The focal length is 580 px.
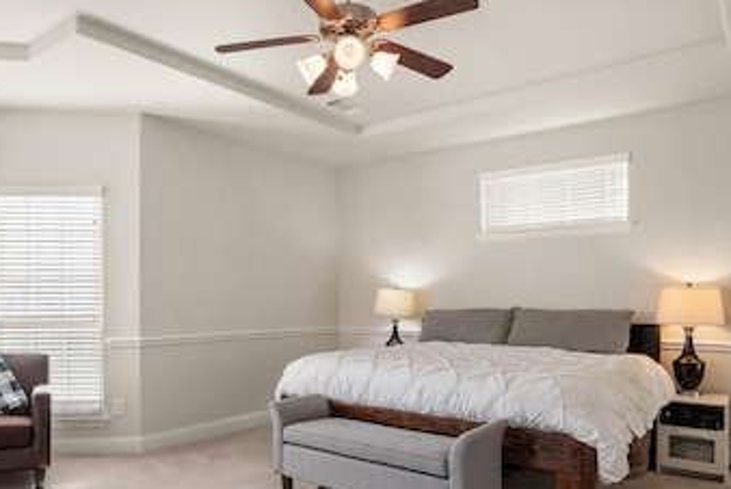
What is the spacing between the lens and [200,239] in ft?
16.9

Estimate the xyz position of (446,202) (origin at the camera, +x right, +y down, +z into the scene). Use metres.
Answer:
(0.76, -0.38, 6.02)

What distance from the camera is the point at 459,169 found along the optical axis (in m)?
5.97

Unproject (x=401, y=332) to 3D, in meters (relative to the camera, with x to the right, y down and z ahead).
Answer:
(0.34, 0.95, 6.15)

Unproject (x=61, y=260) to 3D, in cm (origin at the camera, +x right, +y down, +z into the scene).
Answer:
(-250, 14, 453)

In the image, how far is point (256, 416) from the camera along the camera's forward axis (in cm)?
553

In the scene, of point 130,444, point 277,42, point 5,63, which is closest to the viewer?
point 277,42

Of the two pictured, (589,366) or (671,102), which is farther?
(671,102)

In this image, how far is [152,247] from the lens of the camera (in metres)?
4.73

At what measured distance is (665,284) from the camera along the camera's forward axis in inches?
194

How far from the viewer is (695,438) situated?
4.25 m

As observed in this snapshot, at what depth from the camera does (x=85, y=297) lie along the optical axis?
456 cm

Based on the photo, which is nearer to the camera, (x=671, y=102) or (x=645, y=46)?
(x=645, y=46)

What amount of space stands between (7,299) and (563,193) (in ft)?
15.8

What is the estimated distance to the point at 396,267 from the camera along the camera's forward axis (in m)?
6.28

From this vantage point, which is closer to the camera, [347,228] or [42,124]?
[42,124]

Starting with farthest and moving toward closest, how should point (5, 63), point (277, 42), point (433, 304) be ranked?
point (433, 304) > point (5, 63) > point (277, 42)

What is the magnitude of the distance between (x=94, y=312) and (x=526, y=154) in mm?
4040

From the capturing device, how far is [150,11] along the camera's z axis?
10.6 ft

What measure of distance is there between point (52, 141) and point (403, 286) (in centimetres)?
359

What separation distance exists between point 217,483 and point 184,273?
1952 mm

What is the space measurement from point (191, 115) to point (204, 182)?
671 mm

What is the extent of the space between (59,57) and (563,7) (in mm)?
2950
